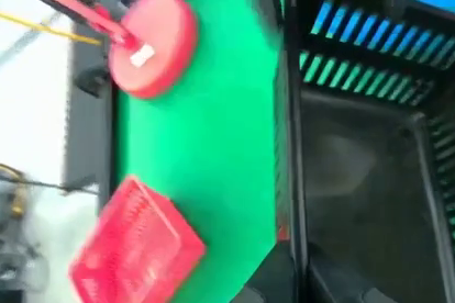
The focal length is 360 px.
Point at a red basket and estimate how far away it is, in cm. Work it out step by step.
Pixel: (143, 250)
Edge pixels: (91, 235), (173, 293)
Apparent size = √((173 − 91)² + (293 − 235)²) = 100 px
True size ≈ 11.8 cm
Depth = focal length × true size / apparent size = 360 × 11.8 / 100 = 42.5 cm
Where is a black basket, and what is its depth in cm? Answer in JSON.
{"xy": [419, 177], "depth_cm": 19.3}
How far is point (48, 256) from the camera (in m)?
2.172
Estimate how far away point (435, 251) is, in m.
0.180
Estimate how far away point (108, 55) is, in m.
0.529
